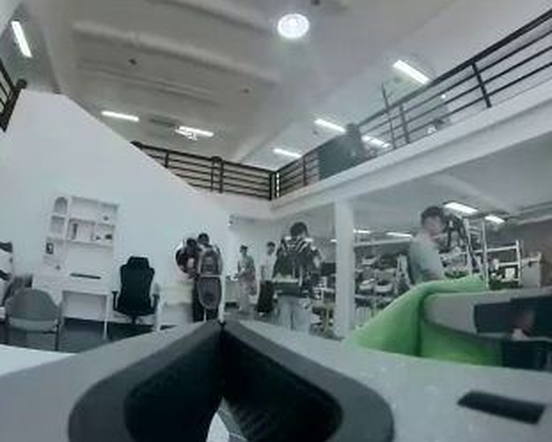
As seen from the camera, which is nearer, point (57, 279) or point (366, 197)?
point (57, 279)

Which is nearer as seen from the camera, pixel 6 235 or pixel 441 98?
pixel 6 235

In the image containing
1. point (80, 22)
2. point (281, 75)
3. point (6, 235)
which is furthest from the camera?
point (281, 75)

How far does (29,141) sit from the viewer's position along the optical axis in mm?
2582

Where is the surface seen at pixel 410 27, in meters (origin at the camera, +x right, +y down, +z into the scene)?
(2.286, -2.939, 3.546)

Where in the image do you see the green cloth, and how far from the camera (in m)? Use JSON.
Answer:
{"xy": [423, 320], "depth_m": 0.215}

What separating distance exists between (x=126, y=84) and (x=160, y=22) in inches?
72.81

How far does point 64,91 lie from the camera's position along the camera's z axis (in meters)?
3.990

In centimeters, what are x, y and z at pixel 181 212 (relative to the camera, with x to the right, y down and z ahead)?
(-138.9, -11.9, 381.8)

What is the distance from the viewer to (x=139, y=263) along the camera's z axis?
331.2cm

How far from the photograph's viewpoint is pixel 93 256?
298.0cm

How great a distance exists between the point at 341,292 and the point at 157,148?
425.8cm

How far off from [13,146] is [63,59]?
236.3 cm

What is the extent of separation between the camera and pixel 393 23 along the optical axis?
369.1 centimetres

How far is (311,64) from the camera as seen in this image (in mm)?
4955

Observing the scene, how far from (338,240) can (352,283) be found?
0.686m

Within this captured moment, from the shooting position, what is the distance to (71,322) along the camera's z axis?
2.877 m

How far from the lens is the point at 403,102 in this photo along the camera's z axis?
143.62 inches
